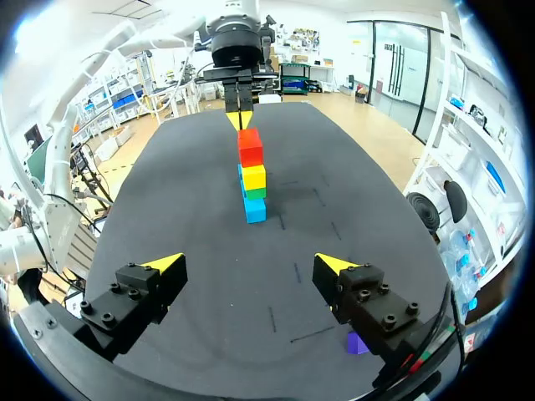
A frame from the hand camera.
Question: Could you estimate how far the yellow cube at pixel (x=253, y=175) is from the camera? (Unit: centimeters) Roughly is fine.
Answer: 23

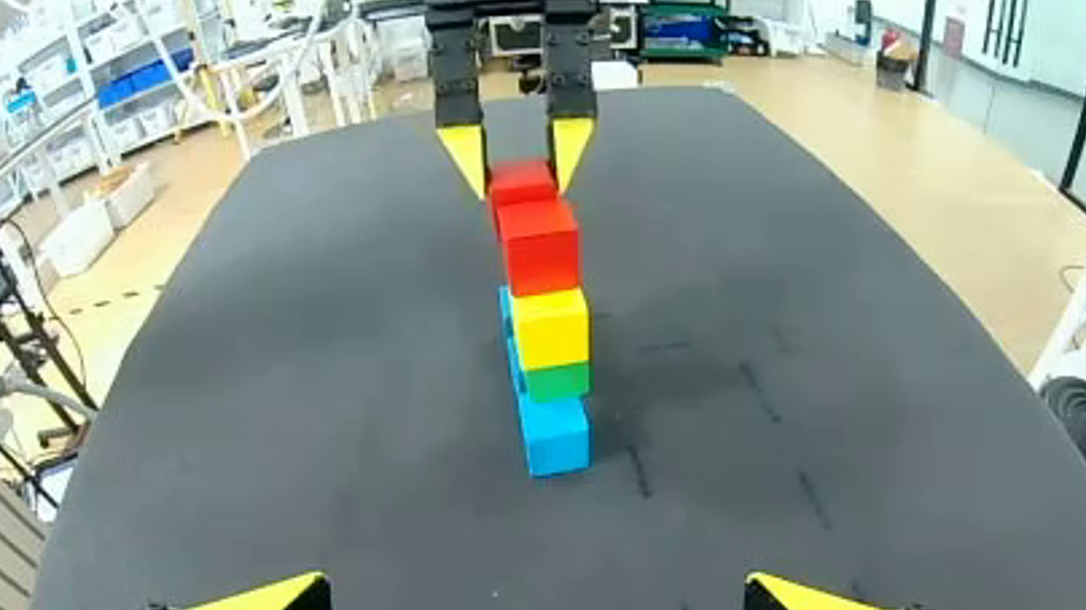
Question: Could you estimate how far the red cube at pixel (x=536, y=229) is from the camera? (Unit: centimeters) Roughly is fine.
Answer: 22

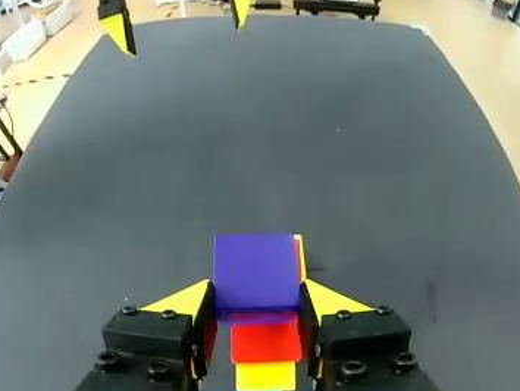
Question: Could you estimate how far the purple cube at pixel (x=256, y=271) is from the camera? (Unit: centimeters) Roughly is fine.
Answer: 10

